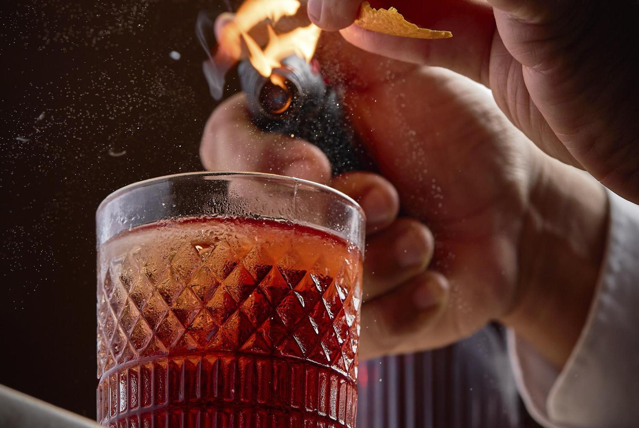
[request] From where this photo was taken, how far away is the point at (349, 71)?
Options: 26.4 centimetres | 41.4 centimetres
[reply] 41.4 centimetres
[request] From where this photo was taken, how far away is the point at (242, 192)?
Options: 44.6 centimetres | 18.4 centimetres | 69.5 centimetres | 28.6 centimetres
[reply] 28.6 centimetres
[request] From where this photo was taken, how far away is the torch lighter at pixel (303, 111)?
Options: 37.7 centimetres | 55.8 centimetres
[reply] 37.7 centimetres
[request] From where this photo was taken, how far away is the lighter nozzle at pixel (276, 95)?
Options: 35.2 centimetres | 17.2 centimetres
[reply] 35.2 centimetres
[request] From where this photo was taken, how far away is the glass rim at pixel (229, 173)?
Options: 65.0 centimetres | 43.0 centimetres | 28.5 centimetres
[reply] 28.5 centimetres
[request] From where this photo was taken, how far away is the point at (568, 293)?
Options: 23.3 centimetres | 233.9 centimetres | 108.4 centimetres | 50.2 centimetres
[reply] 50.2 centimetres
